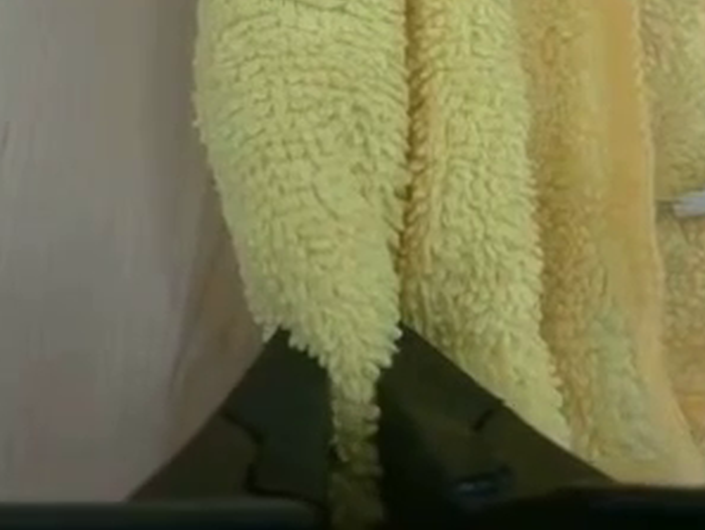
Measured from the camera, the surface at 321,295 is 4 in away.
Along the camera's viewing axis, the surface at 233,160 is 4 in out.
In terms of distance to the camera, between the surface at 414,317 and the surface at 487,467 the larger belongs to the surface at 414,317.
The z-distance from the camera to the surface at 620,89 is 5 in.
